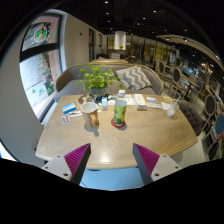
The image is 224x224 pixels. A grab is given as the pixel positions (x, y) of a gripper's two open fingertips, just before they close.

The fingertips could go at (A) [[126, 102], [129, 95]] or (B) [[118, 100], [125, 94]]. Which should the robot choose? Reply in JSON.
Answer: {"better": "B", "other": "misses"}

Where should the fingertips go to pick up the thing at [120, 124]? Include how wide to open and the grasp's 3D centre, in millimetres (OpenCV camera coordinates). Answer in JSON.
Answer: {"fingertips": [[115, 97], [126, 96]], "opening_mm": 56, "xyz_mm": [40, -71, 419]}

